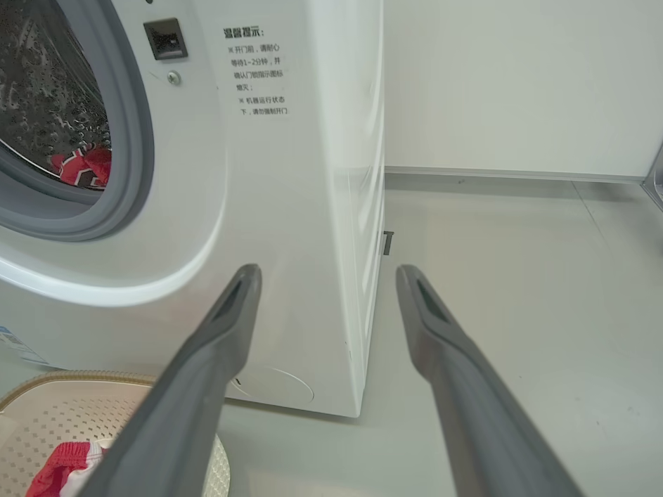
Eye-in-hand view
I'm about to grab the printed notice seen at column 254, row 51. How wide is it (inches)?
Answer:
1.2 inches
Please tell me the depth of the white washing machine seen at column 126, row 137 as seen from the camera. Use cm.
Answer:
23.7 centimetres
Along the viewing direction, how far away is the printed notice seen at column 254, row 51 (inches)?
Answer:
6.8 inches
